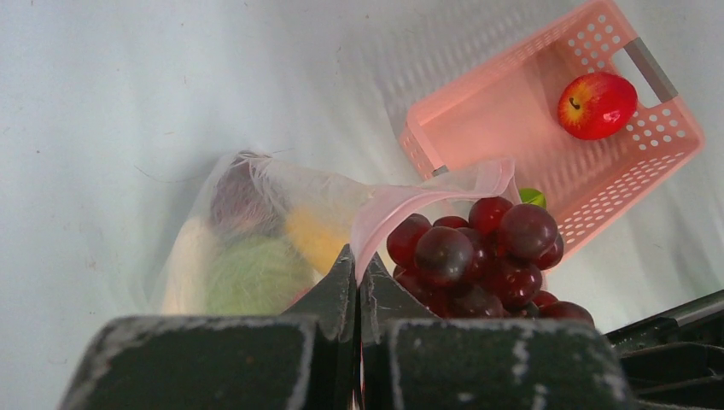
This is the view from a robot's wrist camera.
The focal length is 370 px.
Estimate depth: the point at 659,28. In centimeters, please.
about 52.8 centimeters
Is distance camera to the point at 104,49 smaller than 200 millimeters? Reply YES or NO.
NO
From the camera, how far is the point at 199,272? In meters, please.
about 0.361 meters
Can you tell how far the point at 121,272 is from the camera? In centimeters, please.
about 36.9 centimeters
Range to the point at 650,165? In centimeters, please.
about 43.8 centimeters
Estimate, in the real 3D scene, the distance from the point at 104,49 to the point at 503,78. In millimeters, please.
about 468 millimeters
